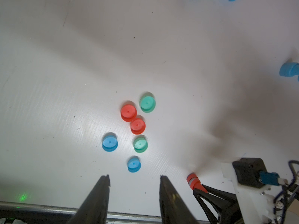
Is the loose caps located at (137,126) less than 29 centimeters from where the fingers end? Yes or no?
Yes
